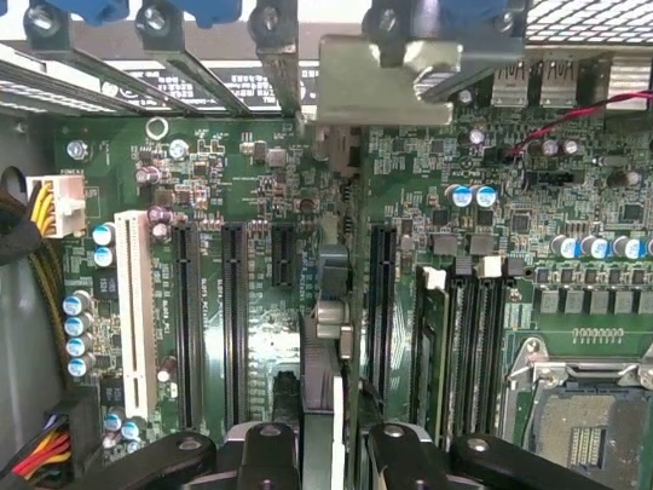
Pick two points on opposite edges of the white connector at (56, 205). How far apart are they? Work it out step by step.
Real span ~ 2.3 cm
Edge pixels: (54, 176), (59, 237)
Apparent span = sqrt((59 - 54)**2 + (237 - 176)**2) = 61 px
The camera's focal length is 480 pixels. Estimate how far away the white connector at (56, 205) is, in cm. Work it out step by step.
Depth = focal length * real span / apparent span = 480 * 2.3 / 61 = 18.1 cm
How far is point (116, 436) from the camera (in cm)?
20.6
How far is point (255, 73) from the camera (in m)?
0.189
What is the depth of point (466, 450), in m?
0.098
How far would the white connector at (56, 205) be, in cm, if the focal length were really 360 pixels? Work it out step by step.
Depth = focal length * real span / apparent span = 360 * 2.3 / 61 = 13.6 cm
